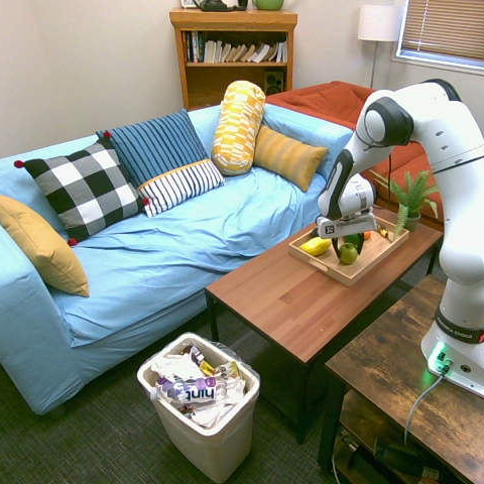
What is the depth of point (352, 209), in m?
1.20
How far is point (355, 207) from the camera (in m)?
1.20
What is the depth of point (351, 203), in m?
1.19
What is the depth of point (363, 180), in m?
1.22
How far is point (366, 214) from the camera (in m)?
1.35
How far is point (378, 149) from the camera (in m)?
1.02
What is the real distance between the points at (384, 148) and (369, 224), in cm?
40.1
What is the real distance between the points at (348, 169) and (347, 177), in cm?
2.5
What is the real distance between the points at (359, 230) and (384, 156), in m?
0.38
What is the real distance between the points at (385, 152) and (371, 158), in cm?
3.8
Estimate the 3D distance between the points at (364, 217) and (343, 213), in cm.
19.3
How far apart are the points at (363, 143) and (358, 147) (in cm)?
1.9
